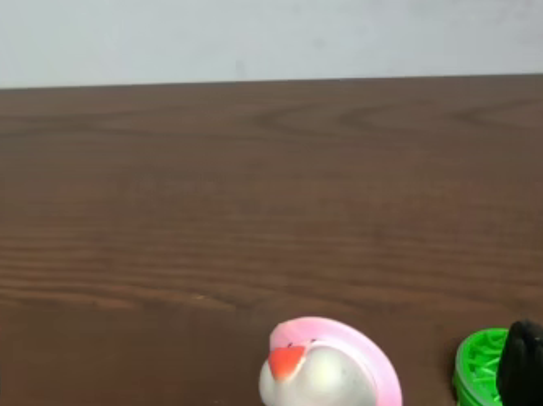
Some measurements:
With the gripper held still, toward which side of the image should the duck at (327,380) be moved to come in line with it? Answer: left
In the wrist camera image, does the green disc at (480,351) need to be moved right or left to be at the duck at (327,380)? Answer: left
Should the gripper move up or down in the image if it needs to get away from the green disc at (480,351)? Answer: up
